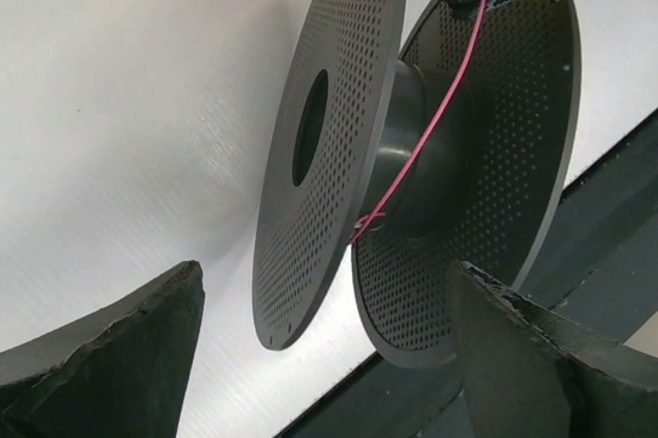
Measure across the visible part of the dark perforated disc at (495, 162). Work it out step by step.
Physical size ≈ 14.6 cm
Edge pixels: (385, 356), (575, 22)
Size in the image = √((575 - 385)² + (356 - 22)²) = 384 px
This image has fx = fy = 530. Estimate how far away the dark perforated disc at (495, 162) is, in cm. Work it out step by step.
Distance = focal length × physical size / size in the image = 530 × 14.6 / 384 = 20.2 cm
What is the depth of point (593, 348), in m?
0.085
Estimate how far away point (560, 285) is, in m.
0.405
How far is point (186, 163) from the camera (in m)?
0.325
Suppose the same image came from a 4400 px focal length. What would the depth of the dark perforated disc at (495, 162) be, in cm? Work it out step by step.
Distance = focal length × physical size / size in the image = 4400 × 14.6 / 384 = 167.3 cm
